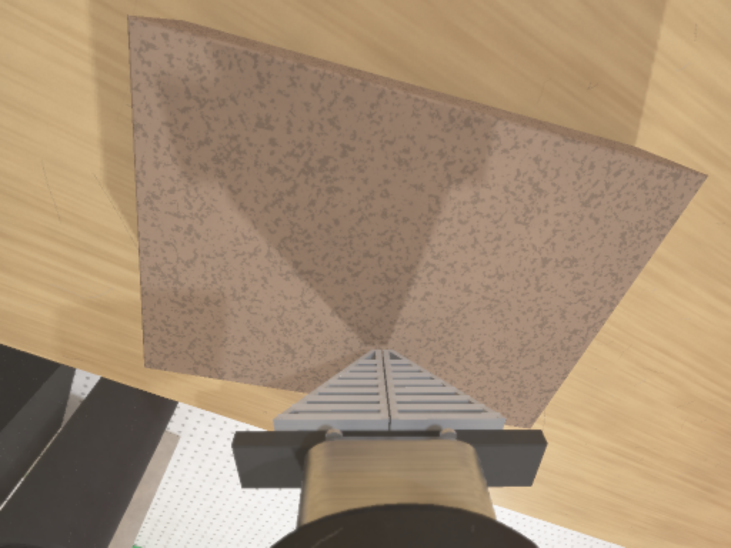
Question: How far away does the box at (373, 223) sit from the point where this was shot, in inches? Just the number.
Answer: 5.5

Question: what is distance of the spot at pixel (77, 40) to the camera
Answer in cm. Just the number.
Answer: 14.7

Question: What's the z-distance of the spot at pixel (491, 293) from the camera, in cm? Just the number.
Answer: 15.7

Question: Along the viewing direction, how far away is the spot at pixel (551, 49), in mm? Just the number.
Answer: 151

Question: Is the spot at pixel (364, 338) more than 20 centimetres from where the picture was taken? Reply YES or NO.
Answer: NO

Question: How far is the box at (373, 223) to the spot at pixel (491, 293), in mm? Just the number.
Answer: 56

